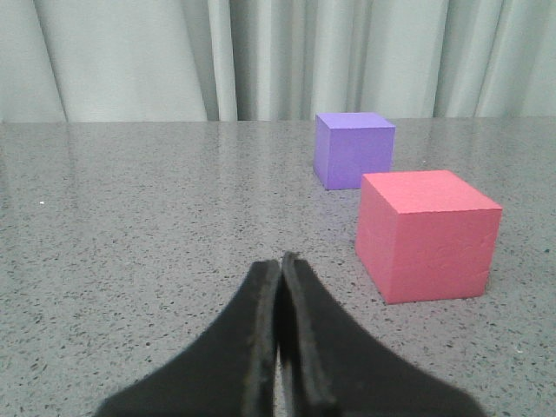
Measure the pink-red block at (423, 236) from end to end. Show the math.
Real size ≈ 8.6 cm
Edges: (356, 239), (496, 233)
Apparent size = √((496 - 356)² + (239 - 233)²) = 140 px
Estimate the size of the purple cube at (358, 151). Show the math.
Real size ≈ 7.7 cm
Edges: (314, 151), (392, 151)
Apparent size = 392 - 314 = 78 px
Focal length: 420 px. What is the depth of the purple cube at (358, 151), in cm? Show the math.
Distance = focal length · real size / apparent size = 420 · 7.7 / 78 = 41.5 cm
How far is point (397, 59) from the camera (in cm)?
64.5
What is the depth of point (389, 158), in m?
0.393
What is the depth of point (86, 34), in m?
0.575
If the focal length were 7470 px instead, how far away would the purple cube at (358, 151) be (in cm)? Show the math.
Distance = focal length · real size / apparent size = 7470 · 7.7 / 78 = 737.4 cm
